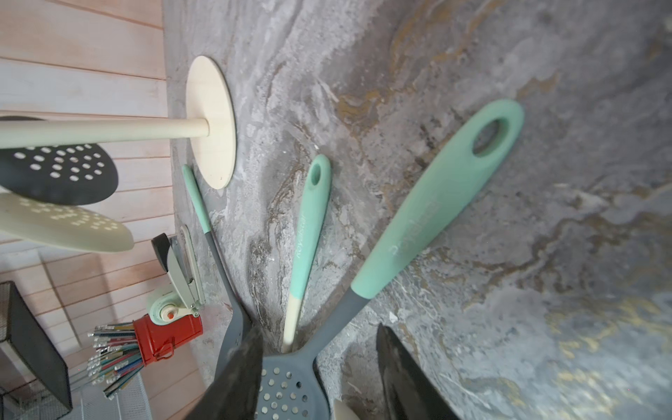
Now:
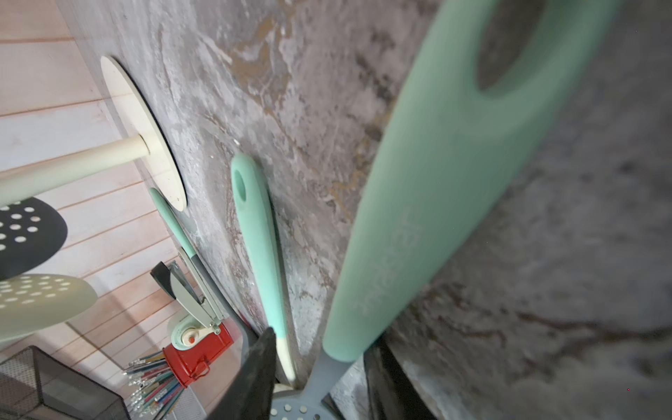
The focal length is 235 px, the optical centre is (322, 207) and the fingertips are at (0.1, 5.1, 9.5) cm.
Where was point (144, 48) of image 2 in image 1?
[255, 67]
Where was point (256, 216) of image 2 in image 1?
[318, 197]
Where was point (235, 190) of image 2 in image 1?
[309, 177]
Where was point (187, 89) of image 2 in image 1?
[286, 104]
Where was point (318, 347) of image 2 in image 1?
[324, 312]
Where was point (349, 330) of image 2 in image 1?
[380, 268]
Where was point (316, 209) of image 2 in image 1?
[366, 199]
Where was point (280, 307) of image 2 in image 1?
[304, 274]
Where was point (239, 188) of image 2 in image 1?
[312, 176]
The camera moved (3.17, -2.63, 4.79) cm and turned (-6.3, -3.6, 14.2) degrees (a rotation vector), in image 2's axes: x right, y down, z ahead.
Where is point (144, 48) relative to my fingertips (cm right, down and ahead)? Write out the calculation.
In image 1: (255, 67)
Lens distortion: small
Without the rotation = (255, 67) rotated by (6.3, 3.6, -14.2) degrees = (230, 54)
Shift in x = 230 - 144 = 86 px
Pixels from centre = 230 - 322 = -92 px
Depth = (focal length * move right - pixels from centre * move ahead) / shift = (235 * 3.17 - (-92) * 4.79) / 86 = (744.95 - (-440.68)) / 86 = 1185.63 / 86 = 13.8 cm
Right of the camera ~ -10.5 cm
Down from the camera ~ -8.7 cm
Offset = (right, down, depth) - fingertips = (-10.5, -8.7, 13.8) - (0.1, 5.1, 9.5) = (-10.6, -13.8, 4.3) cm
Between the fingers? no
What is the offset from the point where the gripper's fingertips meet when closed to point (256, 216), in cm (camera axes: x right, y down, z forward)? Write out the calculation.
In image 1: (318, 197)
Lens distortion: small
Without the rotation = (318, 197) rotated by (6.3, 3.6, -14.2) degrees = (327, 171)
Shift in x = 327 - 256 = 71 px
Pixels from centre = 327 - 322 = 5 px
Depth = (focal length * move right - pixels from centre * move ahead) / shift = (235 * 3.17 - 5 * 4.79) / 71 = (744.95 - 23.95) / 71 = 721 / 71 = 10.2 cm
Right of the camera = (x - centre x) * depth / focal length = (256 - 322) * 10.2 / 235 = -2.9 cm
Down from the camera = (y - centre y) * depth / focal length = (216 - 207) * 10.2 / 235 = 0.4 cm
Offset = (right, down, depth) - fingertips = (-2.9, 0.4, 10.2) - (0.1, 5.1, 9.5) = (-3.0, -4.7, 0.7) cm
Between the fingers? no
